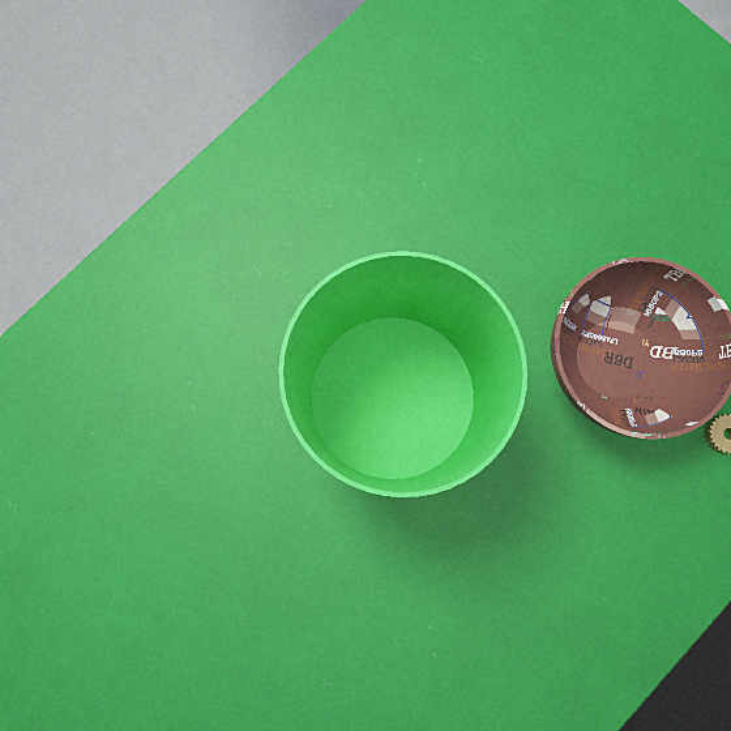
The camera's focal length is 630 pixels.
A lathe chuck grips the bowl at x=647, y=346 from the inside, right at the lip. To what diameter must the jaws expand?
114 mm.
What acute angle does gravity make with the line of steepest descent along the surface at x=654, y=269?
9 degrees.
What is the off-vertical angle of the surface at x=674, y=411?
30 degrees.
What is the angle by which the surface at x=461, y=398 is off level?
0 degrees.
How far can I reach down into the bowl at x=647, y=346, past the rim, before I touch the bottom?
53 mm.
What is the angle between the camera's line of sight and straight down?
9 degrees.
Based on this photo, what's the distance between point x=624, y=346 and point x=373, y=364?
185 mm.
